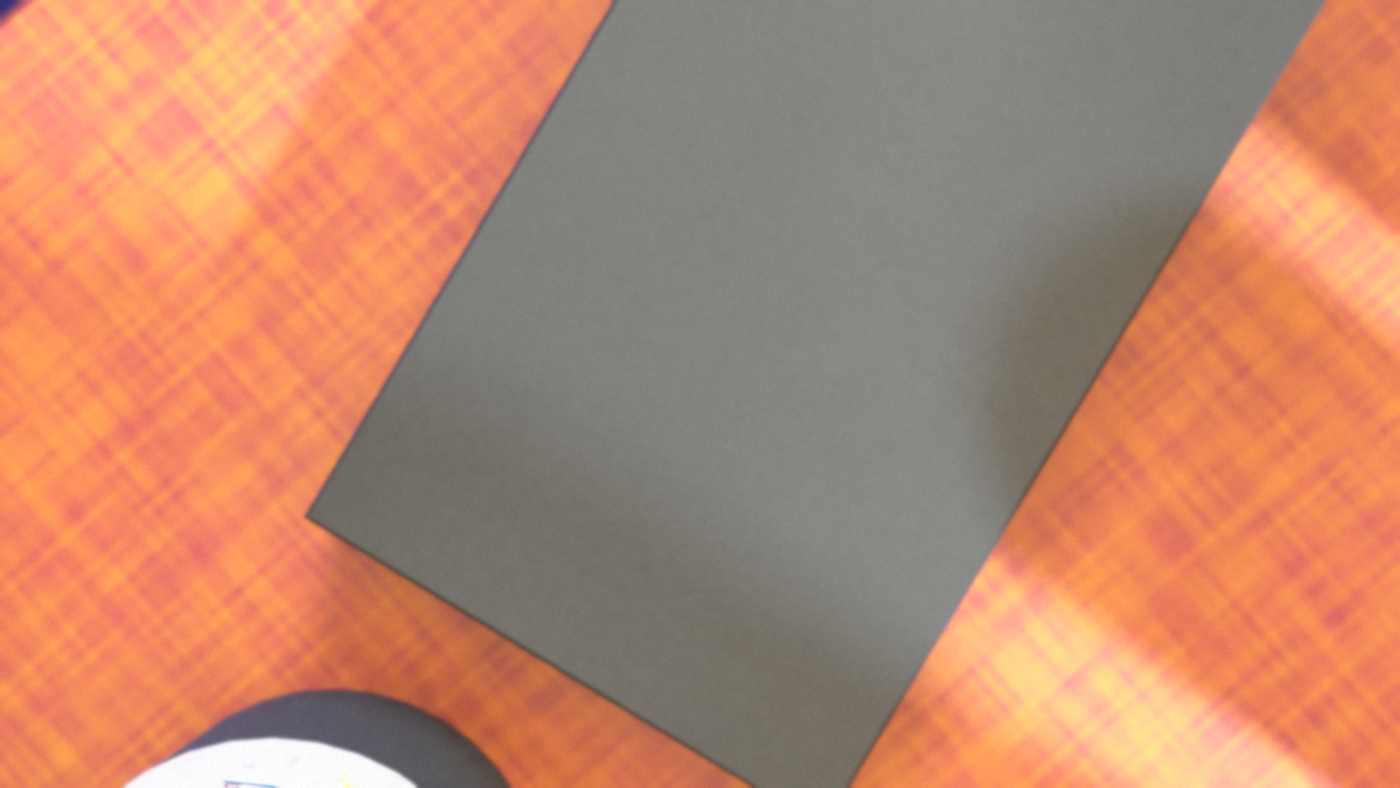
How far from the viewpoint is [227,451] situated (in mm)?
279

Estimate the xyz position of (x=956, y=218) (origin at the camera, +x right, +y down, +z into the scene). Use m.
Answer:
(0.041, -0.028, 0.252)

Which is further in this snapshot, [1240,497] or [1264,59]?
[1240,497]

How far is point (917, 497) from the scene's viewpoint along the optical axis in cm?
25.2

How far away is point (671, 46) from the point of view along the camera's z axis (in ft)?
0.826

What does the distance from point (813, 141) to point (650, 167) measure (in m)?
0.027

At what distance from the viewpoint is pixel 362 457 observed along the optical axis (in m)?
0.253

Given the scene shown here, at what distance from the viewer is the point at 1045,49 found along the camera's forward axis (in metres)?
0.252

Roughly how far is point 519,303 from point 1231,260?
0.126 meters

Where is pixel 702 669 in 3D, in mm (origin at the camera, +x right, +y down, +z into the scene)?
(0, 44, 253)

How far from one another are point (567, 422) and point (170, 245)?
83 millimetres

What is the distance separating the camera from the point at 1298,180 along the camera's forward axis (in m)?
0.278

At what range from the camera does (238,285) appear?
0.279 m

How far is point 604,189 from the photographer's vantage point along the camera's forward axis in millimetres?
252

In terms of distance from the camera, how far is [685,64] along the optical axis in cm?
25.2

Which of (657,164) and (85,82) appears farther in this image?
(85,82)

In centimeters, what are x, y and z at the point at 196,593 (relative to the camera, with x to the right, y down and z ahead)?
(-9.0, 3.6, 27.9)

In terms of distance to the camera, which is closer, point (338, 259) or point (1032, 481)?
point (1032, 481)

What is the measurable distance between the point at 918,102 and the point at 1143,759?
12.3 centimetres

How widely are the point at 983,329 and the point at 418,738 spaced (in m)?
0.115

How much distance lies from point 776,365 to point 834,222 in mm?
25
